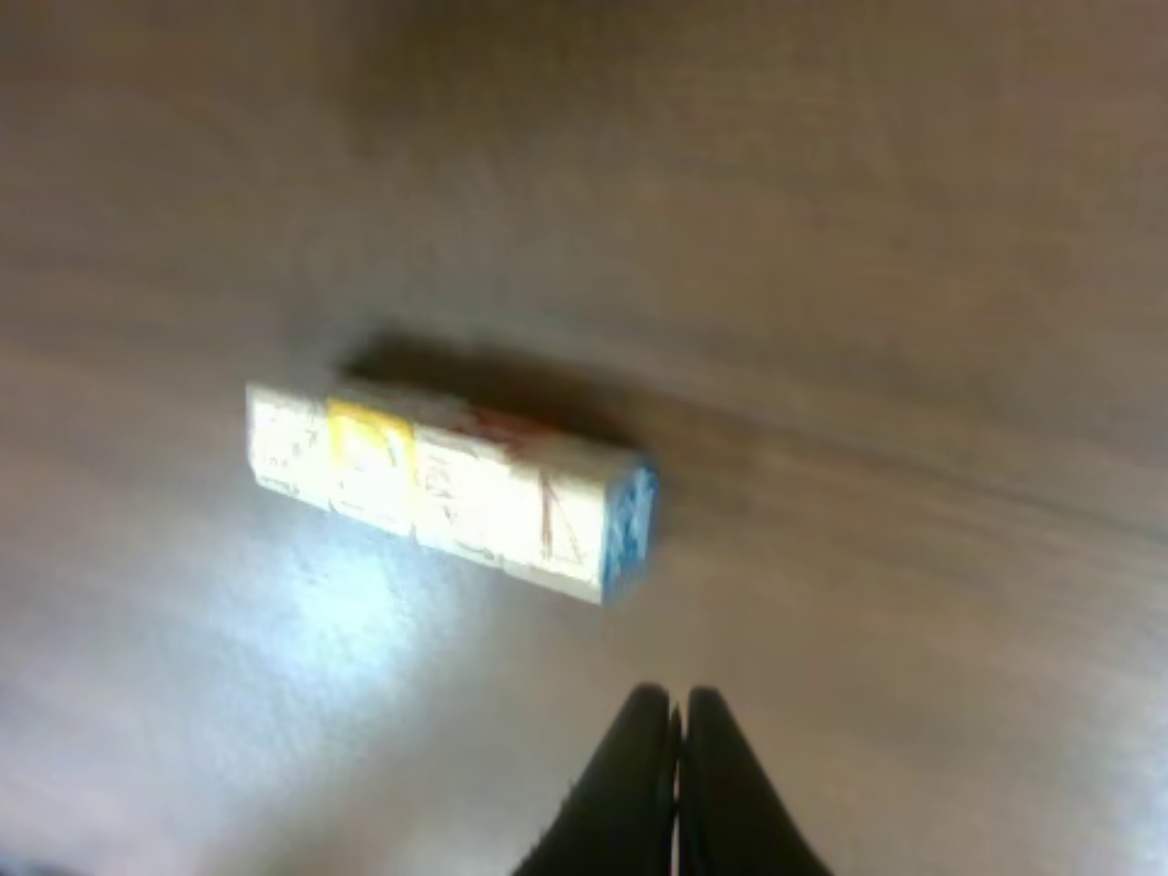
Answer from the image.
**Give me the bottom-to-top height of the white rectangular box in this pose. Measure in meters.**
0.032 m.

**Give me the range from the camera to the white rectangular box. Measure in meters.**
0.204 m.

